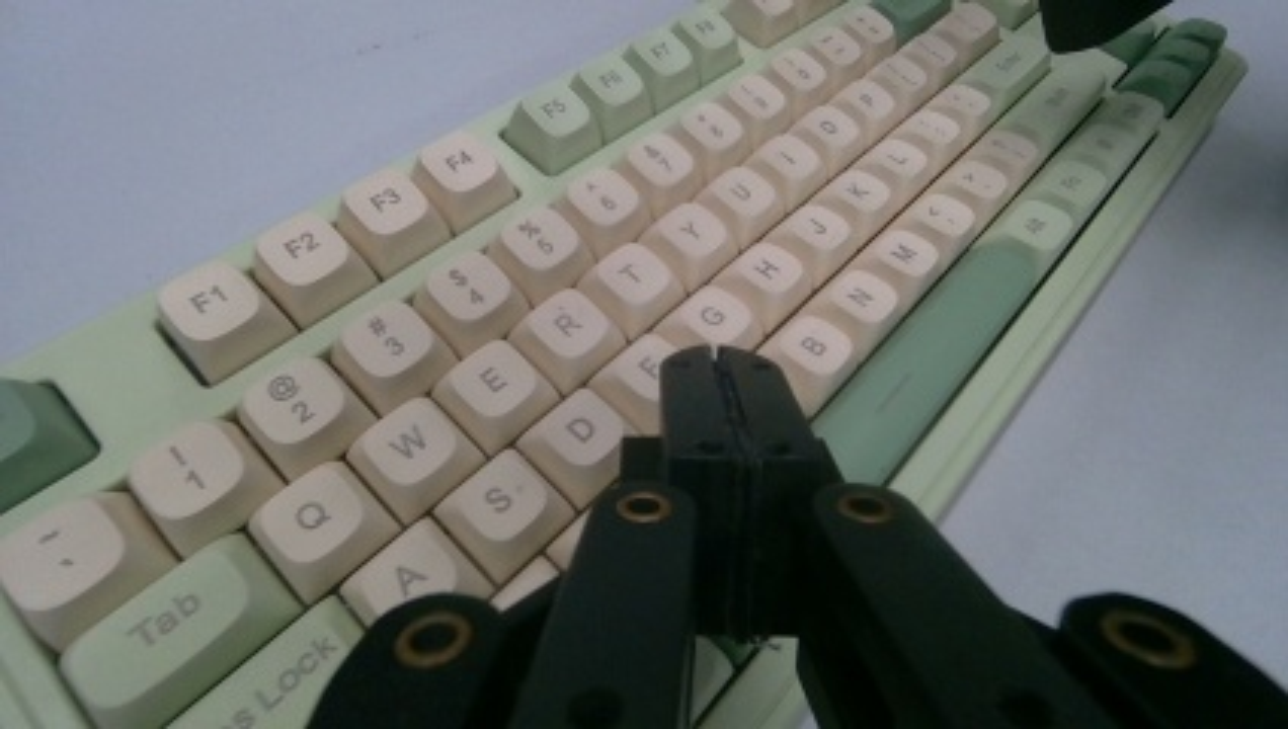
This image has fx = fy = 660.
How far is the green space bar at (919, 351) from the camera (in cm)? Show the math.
Real span ≈ 1.7 cm
Edge pixels: (894, 332), (961, 384)
Span in pixels = √((961 - 894)² + (384 - 332)²) = 85 px
Distance = focal length · real span / span in pixels = 660 · 1.7 / 85 = 13.2 cm
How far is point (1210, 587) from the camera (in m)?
0.144
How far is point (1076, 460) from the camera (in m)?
0.160
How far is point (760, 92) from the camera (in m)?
0.176
